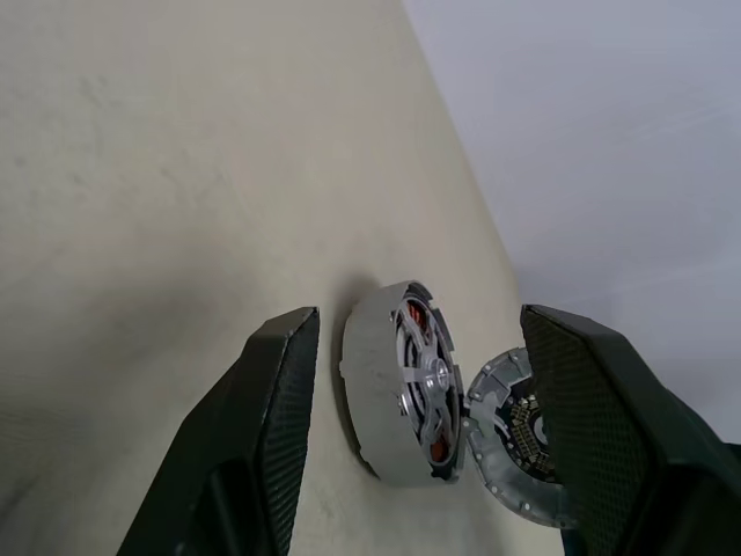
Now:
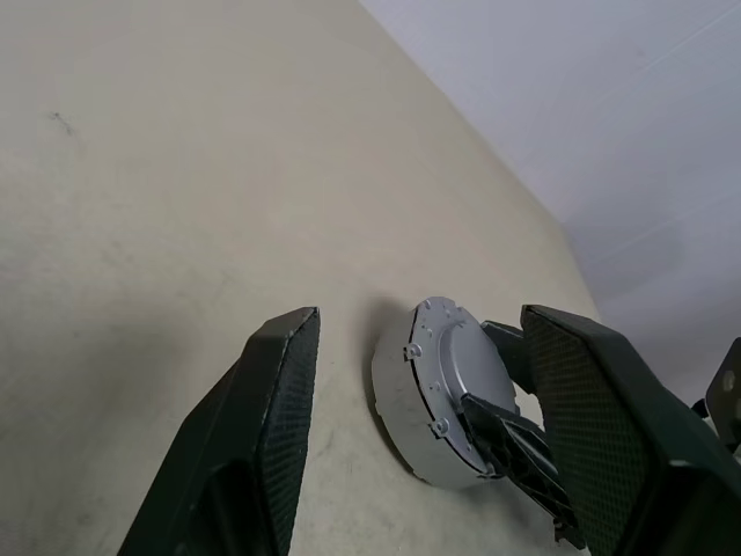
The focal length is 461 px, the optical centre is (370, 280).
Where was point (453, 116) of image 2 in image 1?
[444, 125]
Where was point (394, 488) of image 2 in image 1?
[339, 471]
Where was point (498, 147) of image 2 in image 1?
[474, 170]
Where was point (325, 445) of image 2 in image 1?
hidden
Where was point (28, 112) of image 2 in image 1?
out of view
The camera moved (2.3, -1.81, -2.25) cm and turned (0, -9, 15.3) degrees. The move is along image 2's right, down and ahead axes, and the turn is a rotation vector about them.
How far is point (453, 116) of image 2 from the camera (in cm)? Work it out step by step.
Match in image 1: (444, 125)
Lens distortion: small
Corrected for the turn = (444, 125) rotated by (0, 9, -15.3) degrees = (474, 96)
Parallax in x = 474 − 453 = 21 px
Pixels from centre = 474 − 370 = 104 px
Depth = (focal length × move right − pixels from centre × move ahead) ÷ parallax = (461 × 2.3 − 104 × (-2.25)) ÷ 21 = (1060.3 − (-234)) ÷ 21 = 1294.3 ÷ 21 = 61.6 cm
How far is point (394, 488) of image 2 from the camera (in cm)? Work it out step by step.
Match in image 1: (339, 471)
Lens distortion: small
Corrected for the turn = (339, 471) rotated by (0, 9, -15.3) degrees = (463, 465)
Parallax in x = 463 − 394 = 69 px
Pixels from centre = 463 − 370 = 93 px
Depth = (focal length × move right − pixels from centre × move ahead) ÷ parallax = (461 × 2.3 − 93 × (-2.25)) ÷ 69 = (1060.3 − (-209.25)) ÷ 69 = 1269.55 ÷ 69 = 18.4 cm
